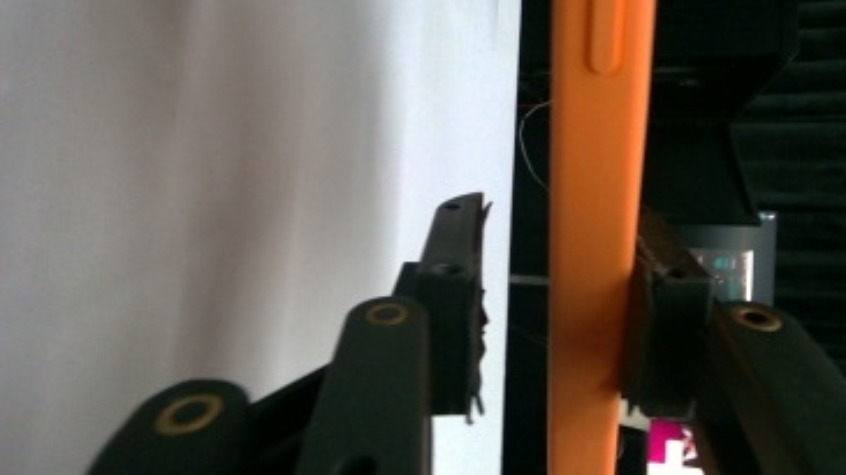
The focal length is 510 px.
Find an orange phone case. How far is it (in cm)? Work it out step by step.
Position in the image: (594, 235)
Edges: (551, 195), (637, 197)
Size in pixels = sqrt((637 - 551)^2 + (197 - 195)^2) = 86 px
Physical size ≈ 1.3 cm
Distance = focal length * physical size / size in pixels = 510 * 1.3 / 86 = 7.7 cm
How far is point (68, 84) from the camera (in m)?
0.088
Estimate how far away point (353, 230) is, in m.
0.187
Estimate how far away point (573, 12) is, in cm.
7.0
